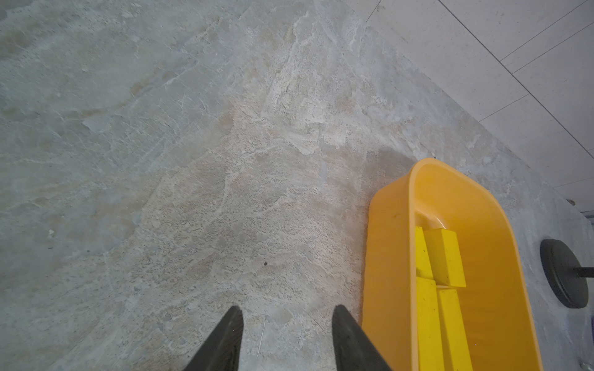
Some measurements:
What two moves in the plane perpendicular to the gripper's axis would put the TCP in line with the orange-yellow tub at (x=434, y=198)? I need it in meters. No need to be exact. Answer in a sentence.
To center the orange-yellow tub at (x=434, y=198) on the tool axis, the gripper moves 0.18 m right and 0.03 m down.
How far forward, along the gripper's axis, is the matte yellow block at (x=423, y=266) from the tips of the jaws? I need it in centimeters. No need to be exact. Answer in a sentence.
The matte yellow block at (x=423, y=266) lies ahead of the gripper tips, along the gripper axis, by 10 cm.
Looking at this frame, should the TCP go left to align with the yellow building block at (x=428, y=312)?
no
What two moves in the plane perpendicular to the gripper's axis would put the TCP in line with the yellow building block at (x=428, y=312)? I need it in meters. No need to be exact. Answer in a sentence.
To center the yellow building block at (x=428, y=312) on the tool axis, the gripper moves 0.14 m right and 0.10 m down.
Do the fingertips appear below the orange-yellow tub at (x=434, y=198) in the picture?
Yes.
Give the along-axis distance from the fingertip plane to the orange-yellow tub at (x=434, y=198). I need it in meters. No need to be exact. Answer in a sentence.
The forward offset of the orange-yellow tub at (x=434, y=198) from the gripper's fingertips along the gripper's pointing direction is 0.16 m.
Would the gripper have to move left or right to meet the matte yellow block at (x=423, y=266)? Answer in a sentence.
With respect to the fingers, the matte yellow block at (x=423, y=266) is located on the right.
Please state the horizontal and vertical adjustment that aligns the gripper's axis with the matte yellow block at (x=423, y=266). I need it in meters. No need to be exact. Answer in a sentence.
The alignment correction needed for the matte yellow block at (x=423, y=266) in the gripper's own frame is 0.15 m right and 0.08 m down.
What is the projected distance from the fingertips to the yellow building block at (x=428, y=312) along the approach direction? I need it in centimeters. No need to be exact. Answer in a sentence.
The along-axis distance from the fingertips to the yellow building block at (x=428, y=312) works out to 7 cm.
